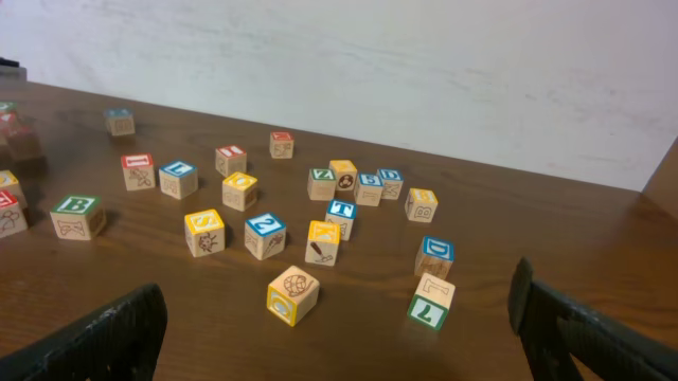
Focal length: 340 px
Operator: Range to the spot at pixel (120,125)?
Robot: 48.5 centimeters.
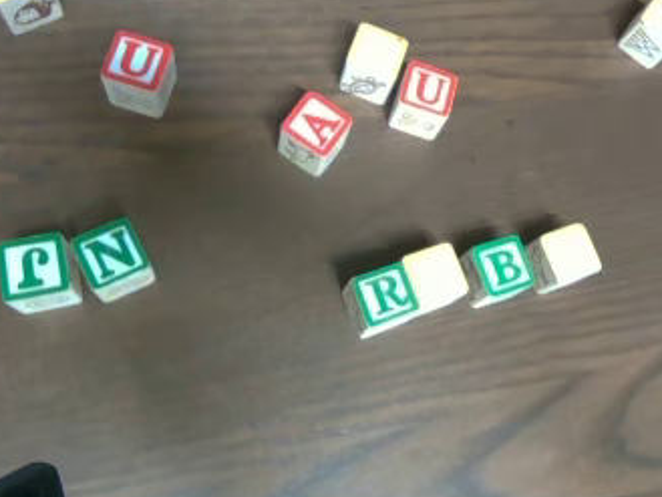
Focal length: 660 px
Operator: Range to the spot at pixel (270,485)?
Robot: 33.3 centimeters.
